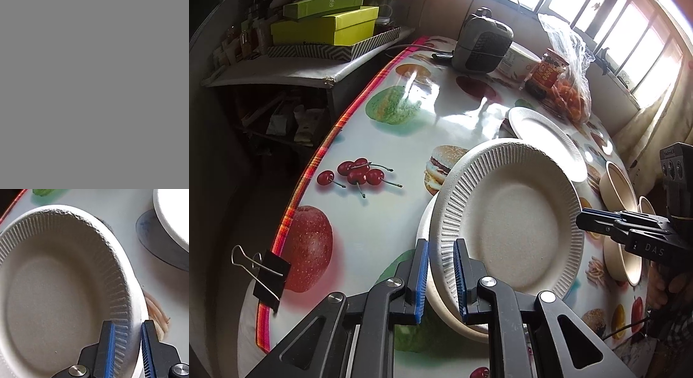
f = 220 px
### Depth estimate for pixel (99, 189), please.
That's 0.248 meters.

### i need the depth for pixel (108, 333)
0.108 meters or so.

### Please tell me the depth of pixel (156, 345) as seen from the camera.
Roughly 0.095 meters.

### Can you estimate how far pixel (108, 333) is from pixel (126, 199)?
It comes to 0.165 meters.

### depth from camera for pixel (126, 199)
Somewhere near 0.223 meters.

